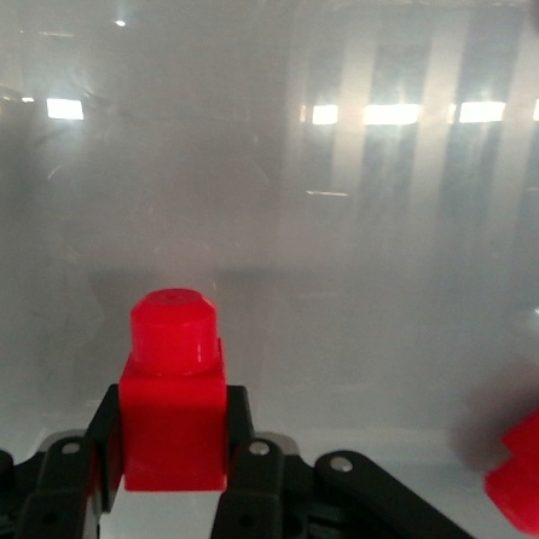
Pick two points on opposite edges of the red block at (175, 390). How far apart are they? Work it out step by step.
Actual size: about 3.1 cm
Edge pixels: (119, 390), (226, 390)
Apparent size = 226 - 119 = 107 px
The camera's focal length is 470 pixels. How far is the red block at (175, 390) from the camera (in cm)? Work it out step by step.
Distance from the camera = focal length * actual size / apparent size = 470 * 3.1 / 107 = 13.6 cm
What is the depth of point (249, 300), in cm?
19.1
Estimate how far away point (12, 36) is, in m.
0.166
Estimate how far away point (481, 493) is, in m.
0.214
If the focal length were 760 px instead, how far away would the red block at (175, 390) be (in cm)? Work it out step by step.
Distance from the camera = focal length * actual size / apparent size = 760 * 3.1 / 107 = 22.0 cm
